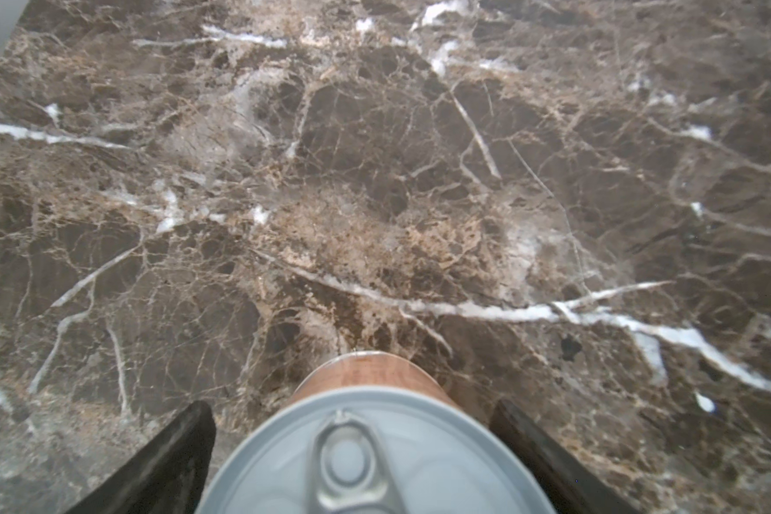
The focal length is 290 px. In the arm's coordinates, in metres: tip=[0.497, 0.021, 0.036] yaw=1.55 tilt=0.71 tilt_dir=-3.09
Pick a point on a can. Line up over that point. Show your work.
Can: pixel (369, 444)
Spot straight below the gripper: (347, 421)
Error right in the picture ≈ 0.007 m
Error up in the picture ≈ 0.005 m, ignoring height (the point only appears below the landing spot because of the viewpoint)
Picture right, in the arm's axes = (cos(yaw), sin(yaw)) = (cos(1.55), sin(1.55)) = (0.021, 1.000)
Picture up, in the arm's axes = (-sin(yaw), cos(yaw)) = (-1.000, 0.021)
Move = error right × picture right + error up × picture up = 0.007 × (0.021, 1.000) + 0.005 × (-1.000, 0.021) = (-0.005, 0.007) m
Goal = tip + move = (0.497, 0.021) + (-0.005, 0.007) = (0.492, 0.028) m
Length of the move = √((-0.005)² + 0.007²) = 0.009 m
Already lined up (within 0.02 m)? 0.009 < 0.02, so yes
